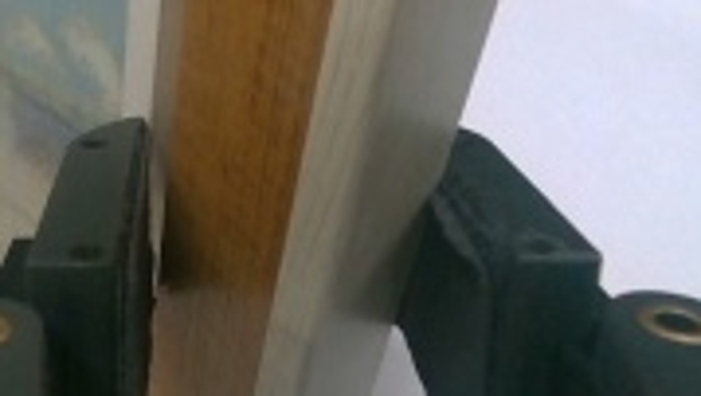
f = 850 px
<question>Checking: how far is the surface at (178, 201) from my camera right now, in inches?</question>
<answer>3.3 inches.</answer>
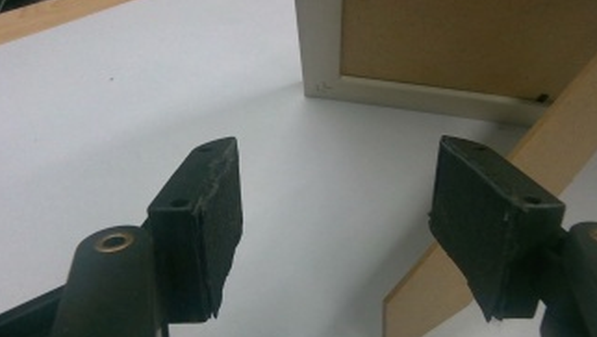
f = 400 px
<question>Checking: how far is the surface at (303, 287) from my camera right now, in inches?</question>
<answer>7.1 inches.</answer>
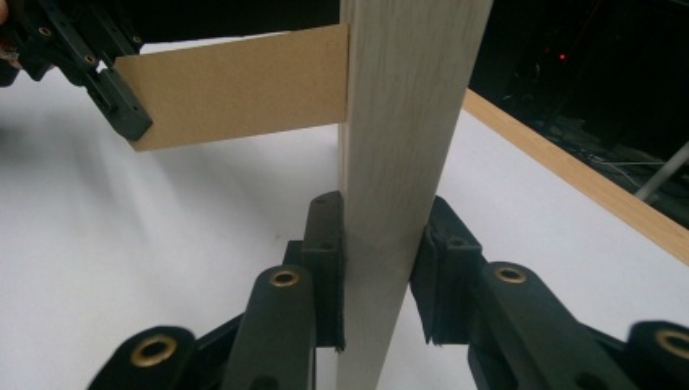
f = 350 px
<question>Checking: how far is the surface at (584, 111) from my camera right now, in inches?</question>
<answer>73.3 inches.</answer>
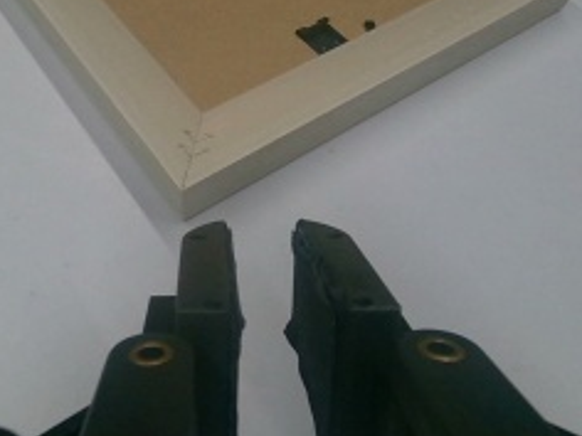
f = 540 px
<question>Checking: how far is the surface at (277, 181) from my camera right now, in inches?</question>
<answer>7.5 inches.</answer>
